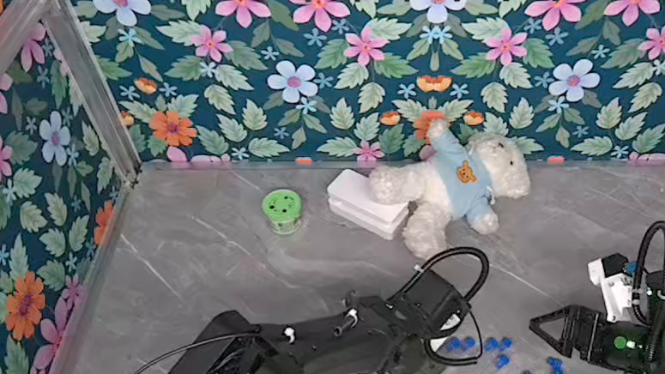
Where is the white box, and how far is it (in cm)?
(350, 194), 112.2 cm
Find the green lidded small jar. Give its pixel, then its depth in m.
(282, 208), 1.096 m
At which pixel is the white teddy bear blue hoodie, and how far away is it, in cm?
(458, 178), 109.3 cm
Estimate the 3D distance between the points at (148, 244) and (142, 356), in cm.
22.2
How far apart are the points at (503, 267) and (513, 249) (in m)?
0.049
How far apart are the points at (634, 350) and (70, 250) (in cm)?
91.3
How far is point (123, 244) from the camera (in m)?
1.115
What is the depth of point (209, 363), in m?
0.522
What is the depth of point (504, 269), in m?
1.071
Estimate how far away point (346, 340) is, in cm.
60.9
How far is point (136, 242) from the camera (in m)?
1.114
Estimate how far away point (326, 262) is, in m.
1.084
